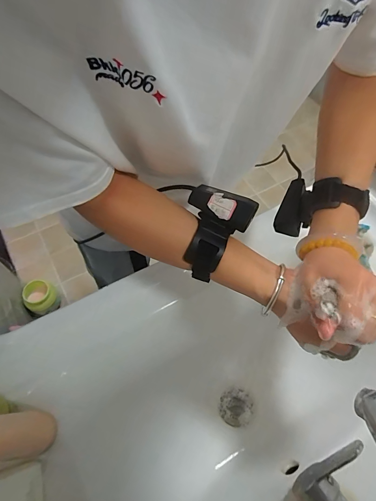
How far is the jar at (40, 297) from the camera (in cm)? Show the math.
Edge pixels: (22, 296), (59, 296)
True span ≈ 14.8 cm
Span in the image = 59 - 22 = 37 px
Focal length ≈ 310 px
Distance from the camera = focal length · true span / span in the image = 310 · 14.8 / 37 = 124.0 cm
